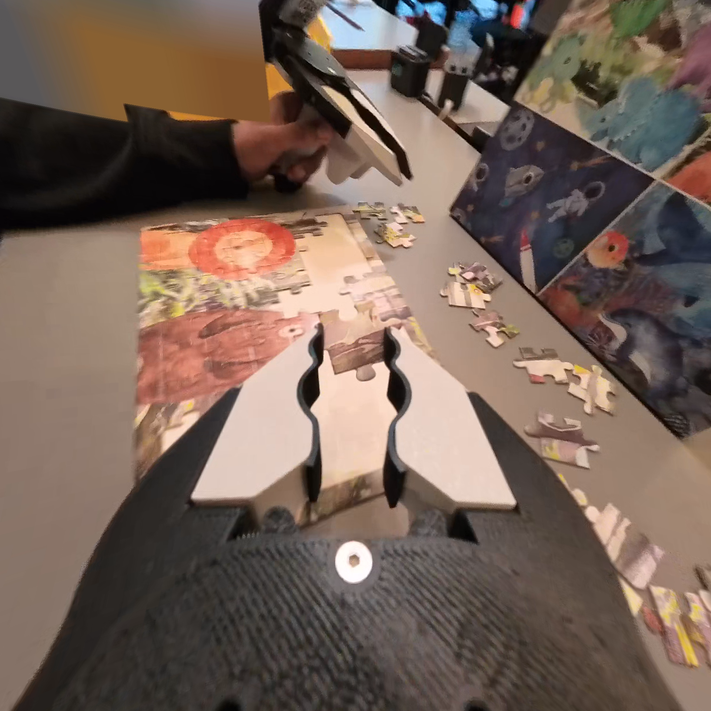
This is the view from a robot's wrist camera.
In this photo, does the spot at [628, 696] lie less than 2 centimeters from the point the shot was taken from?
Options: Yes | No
No
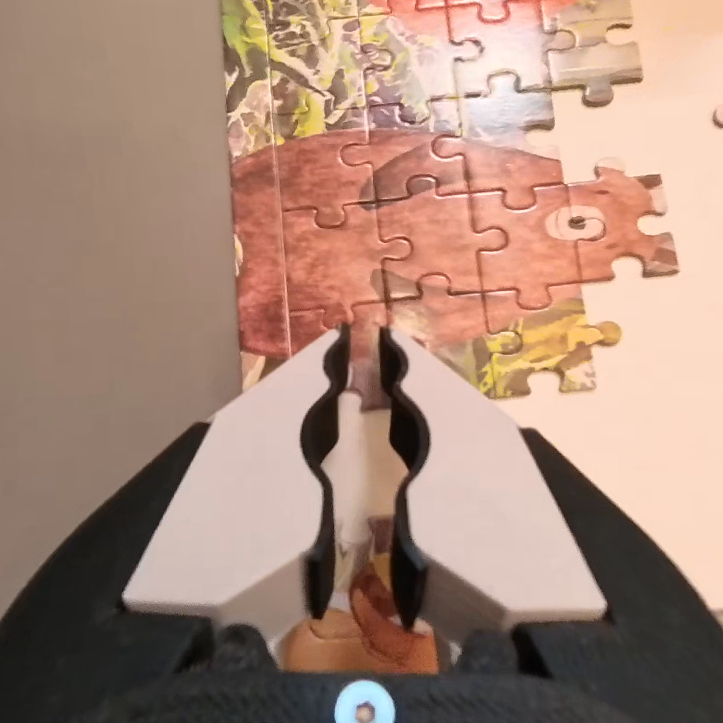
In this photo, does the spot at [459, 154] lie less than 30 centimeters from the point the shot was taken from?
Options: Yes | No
Yes
